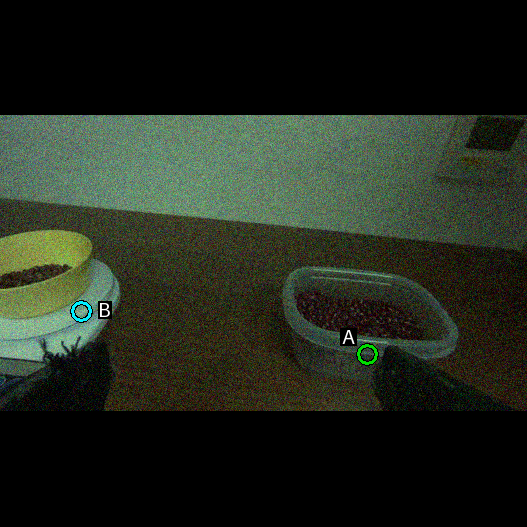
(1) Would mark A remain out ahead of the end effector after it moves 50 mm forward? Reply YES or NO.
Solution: YES
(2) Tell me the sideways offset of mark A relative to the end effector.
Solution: 101 mm to the right
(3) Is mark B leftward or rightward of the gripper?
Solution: Left
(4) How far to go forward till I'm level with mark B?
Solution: 170 mm
